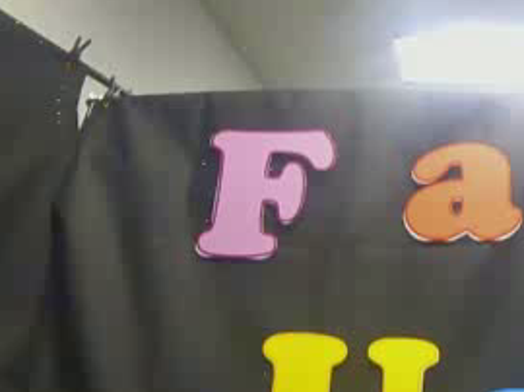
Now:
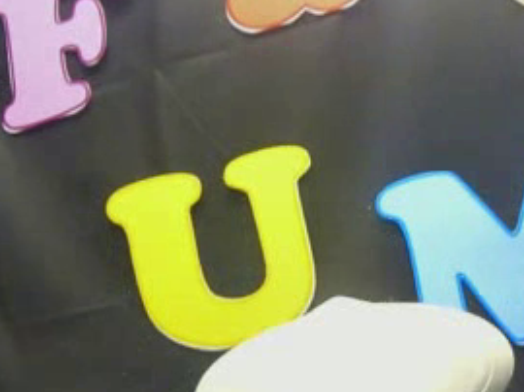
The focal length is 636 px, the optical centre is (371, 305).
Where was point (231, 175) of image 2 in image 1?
[374, 351]
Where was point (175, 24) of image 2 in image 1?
[360, 211]
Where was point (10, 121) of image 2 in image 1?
[203, 245]
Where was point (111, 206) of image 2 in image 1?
[268, 345]
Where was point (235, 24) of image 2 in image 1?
[408, 228]
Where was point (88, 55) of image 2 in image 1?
[284, 214]
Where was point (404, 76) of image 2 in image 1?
out of view
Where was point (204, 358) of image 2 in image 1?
out of view
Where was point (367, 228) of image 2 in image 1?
out of view
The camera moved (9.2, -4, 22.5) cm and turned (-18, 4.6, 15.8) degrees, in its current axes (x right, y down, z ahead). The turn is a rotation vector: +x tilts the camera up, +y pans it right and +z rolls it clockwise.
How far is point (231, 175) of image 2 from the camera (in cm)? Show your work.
Same point in image 1: (374, 351)
Lens distortion: too large to triangulate
Depth ~ 92.7 cm
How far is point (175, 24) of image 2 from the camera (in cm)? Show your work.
Same point in image 1: (360, 211)
Lens distortion: too large to triangulate
Depth ~ 89.2 cm
